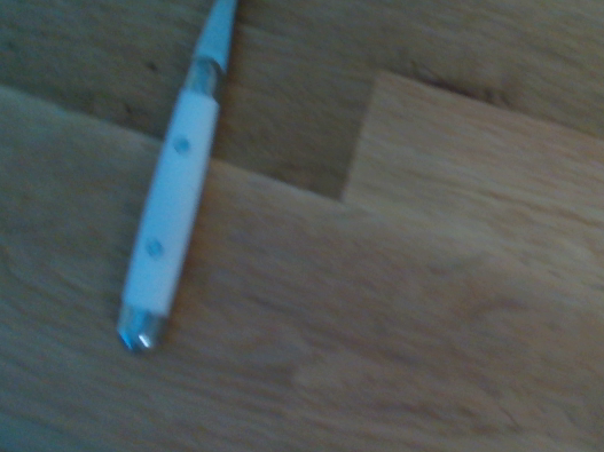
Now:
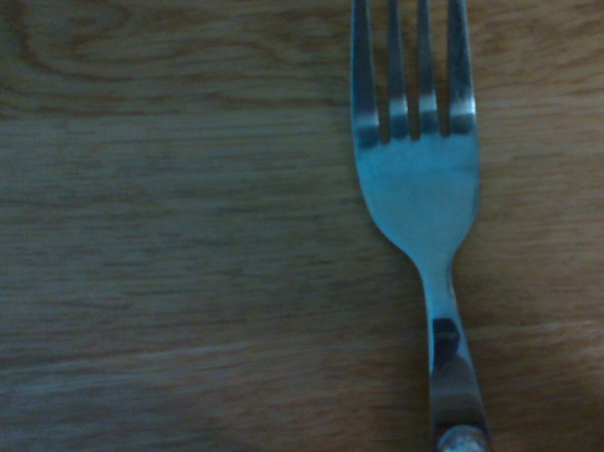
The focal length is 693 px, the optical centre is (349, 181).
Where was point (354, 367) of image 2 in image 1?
[174, 19]
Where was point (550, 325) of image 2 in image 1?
[287, 39]
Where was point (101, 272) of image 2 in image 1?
out of view
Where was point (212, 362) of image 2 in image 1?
out of view
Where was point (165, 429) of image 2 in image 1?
[66, 11]
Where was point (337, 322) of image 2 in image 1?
out of view
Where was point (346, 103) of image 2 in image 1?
out of view
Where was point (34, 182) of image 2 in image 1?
out of view
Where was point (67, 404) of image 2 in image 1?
out of view
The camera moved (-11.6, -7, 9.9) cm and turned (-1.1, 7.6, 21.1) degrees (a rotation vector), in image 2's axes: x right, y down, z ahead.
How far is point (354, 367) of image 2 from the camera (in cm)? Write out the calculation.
Match in image 1: (174, 19)
Lens distortion: small
Corrected for the turn = (174, 19) rotated by (1.1, -7.6, -21.1) degrees = (21, 92)
Shift in x = 21 - 354 = -333 px
Pixels from centre = 21 - 349 = -328 px
Depth = (focal length * move right - pixels from centre * move ahead) / shift = (693 * (-11.6) - (-328) * 9.9) / (-333) = (-8038.8 - (-3247.2)) / (-333) = -4791.6 / (-333) = 14.4 cm
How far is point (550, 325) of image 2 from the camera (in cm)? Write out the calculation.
Match in image 1: (287, 39)
Lens distortion: small
Corrected for the turn = (287, 39) rotated by (1.1, -7.6, -21.1) degrees = (143, 71)
Shift in x = 143 - 550 = -407 px
Pixels from centre = 143 - 349 = -206 px
Depth = (focal length * move right - pixels from centre * move ahead) / shift = (693 * (-11.6) - (-206) * 9.9) / (-407) = (-8038.8 - (-2039.4)) / (-407) = -5999.4 / (-407) = 14.7 cm
